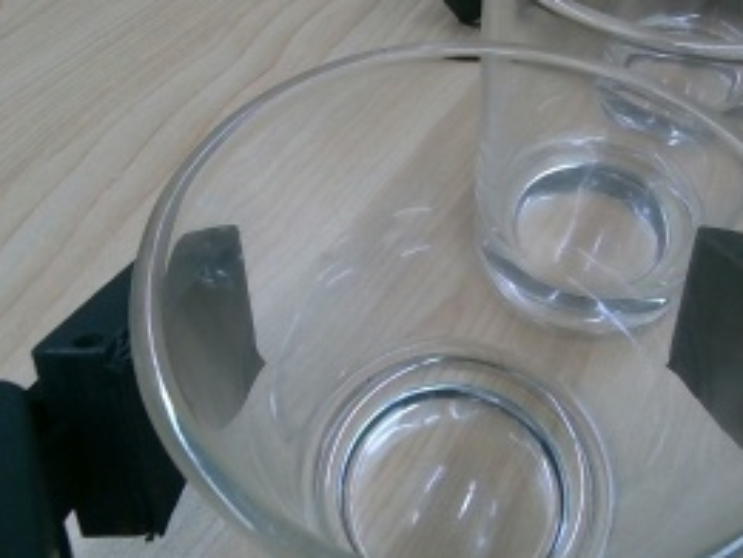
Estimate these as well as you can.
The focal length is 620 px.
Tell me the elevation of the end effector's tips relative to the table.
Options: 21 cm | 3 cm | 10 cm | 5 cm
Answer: 5 cm
